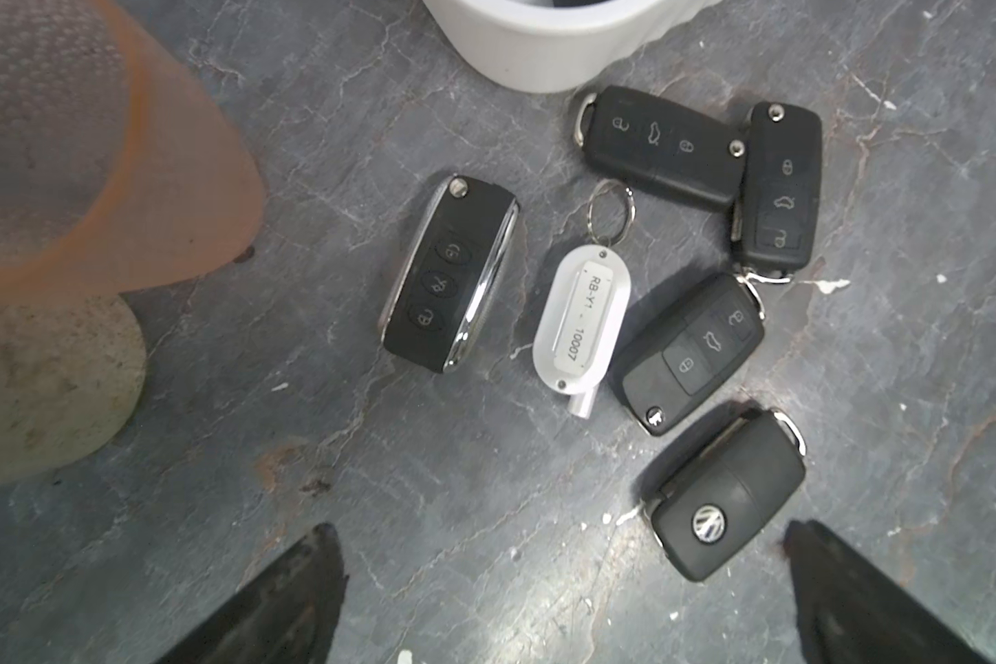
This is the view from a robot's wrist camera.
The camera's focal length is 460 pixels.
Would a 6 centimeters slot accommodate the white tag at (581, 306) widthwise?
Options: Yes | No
Yes
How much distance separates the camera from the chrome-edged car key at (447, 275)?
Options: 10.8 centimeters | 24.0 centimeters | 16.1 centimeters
16.1 centimeters
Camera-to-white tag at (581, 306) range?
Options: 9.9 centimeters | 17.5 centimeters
17.5 centimeters
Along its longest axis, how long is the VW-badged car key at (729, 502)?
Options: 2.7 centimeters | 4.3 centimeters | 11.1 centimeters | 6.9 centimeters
6.9 centimeters
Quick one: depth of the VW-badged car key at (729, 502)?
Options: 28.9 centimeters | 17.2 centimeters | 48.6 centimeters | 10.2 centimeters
17.2 centimeters
